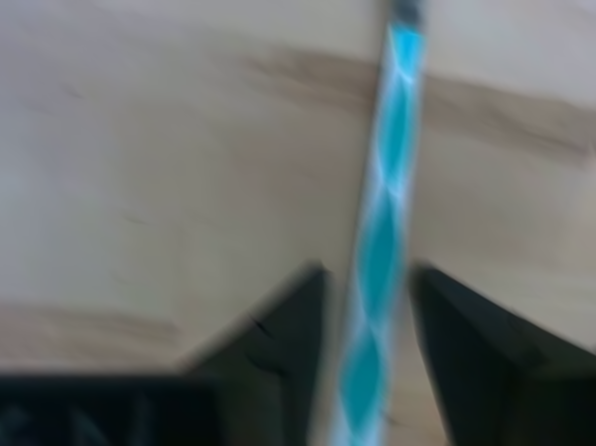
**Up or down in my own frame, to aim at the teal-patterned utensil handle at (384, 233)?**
up

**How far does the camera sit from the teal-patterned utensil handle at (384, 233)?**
3.7 in

